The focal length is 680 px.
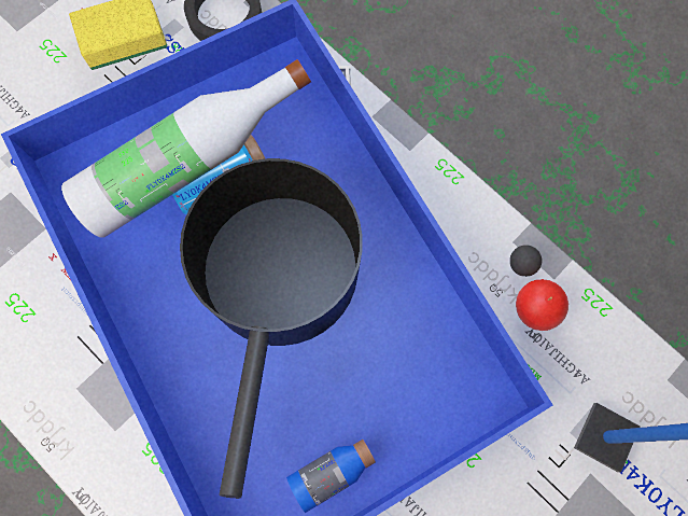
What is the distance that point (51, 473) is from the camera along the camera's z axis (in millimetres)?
803

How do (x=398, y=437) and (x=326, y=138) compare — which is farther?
(x=326, y=138)

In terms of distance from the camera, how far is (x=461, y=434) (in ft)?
2.657

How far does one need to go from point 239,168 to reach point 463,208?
0.978ft

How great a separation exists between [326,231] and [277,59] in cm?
26.0

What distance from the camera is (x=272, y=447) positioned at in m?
0.807

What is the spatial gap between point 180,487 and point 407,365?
292 mm

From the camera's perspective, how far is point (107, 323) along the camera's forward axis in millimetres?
813

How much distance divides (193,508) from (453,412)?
0.314 m

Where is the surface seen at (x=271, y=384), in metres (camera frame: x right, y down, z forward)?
(-0.086, 0.151, 0.827)

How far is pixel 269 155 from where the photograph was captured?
2.986 ft

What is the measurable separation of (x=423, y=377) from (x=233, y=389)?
23.0 cm

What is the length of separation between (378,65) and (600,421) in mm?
1167

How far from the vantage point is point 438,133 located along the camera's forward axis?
1.672m

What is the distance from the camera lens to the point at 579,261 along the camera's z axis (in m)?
1.580

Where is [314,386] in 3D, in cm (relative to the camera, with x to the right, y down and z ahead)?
(-3.5, 15.4, 82.6)

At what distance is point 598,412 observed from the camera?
0.805 metres

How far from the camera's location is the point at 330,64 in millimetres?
869

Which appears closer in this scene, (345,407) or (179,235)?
(345,407)

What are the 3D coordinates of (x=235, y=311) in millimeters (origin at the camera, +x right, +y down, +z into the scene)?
(-133, 66, 848)
